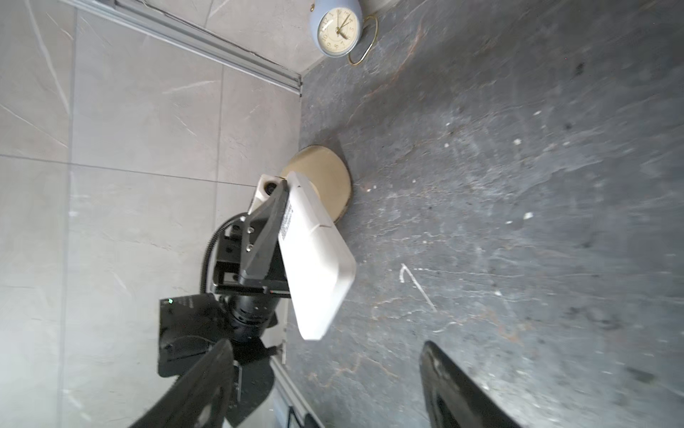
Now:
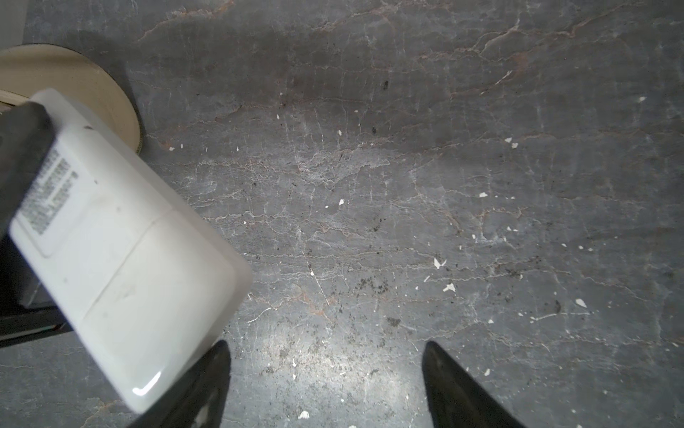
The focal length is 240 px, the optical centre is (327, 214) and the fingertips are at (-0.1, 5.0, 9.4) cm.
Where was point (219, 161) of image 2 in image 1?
[401, 193]
